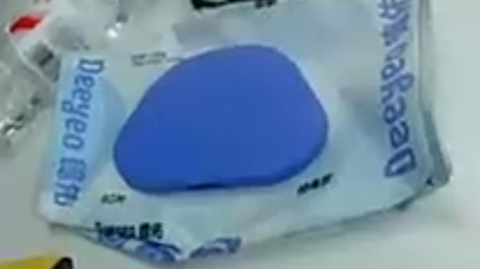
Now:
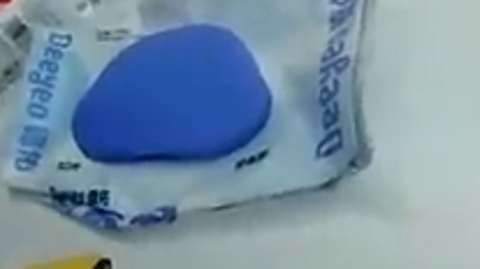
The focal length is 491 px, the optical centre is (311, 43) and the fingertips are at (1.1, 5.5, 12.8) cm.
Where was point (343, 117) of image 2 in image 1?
[413, 136]
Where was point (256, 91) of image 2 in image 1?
[311, 112]
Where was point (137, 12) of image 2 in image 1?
[173, 34]
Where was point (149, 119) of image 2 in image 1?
[199, 146]
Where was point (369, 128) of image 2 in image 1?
[444, 146]
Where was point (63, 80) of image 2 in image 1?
[98, 108]
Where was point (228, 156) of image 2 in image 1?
[289, 181]
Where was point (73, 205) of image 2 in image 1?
[122, 239]
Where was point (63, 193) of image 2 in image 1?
[111, 228]
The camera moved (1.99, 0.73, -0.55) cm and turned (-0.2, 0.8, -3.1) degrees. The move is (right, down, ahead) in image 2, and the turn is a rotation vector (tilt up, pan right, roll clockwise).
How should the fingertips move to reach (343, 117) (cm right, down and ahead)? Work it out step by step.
In image 1: (413, 136)
Lens distortion: small
Without the rotation = (413, 136) rotated by (0.2, -0.8, 3.1) degrees = (401, 139)
Parallax in x = 401 - 343 = 58 px
Pixels from centre = 401 - 311 = 90 px
Depth = (focal length * move right - pixels from centre * move ahead) / parallax = (491 * 1.99 - 90 * (-0.55)) / 58 = (977.09 - (-49.5)) / 58 = 1026.59 / 58 = 17.7 cm
Right of the camera = (x - centre x) * depth / focal length = (343 - 311) * 17.7 / 491 = 1.2 cm
Down from the camera = (y - centre y) * depth / focal length = (117 - 43) * 17.7 / 491 = 2.7 cm
From the fingertips = (right, down, depth) - fingertips = (1.2, 2.7, 17.7) - (1.1, 5.5, 12.8) = (0.1, -2.8, 4.9) cm
If I closed now, would that point be between the fingertips? no
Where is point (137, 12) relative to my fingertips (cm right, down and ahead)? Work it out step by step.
In image 1: (173, 34)
Lens distortion: too large to triangulate
Depth ~ 26.9 cm
Right of the camera ~ -9.9 cm
Down from the camera ~ -1.8 cm
From the fingertips = (right, down, depth) - fingertips = (-9.9, -1.8, 26.9) - (1.1, 5.5, 12.8) = (-11.0, -7.3, 14.1) cm
If I closed now, would that point be between the fingertips? no
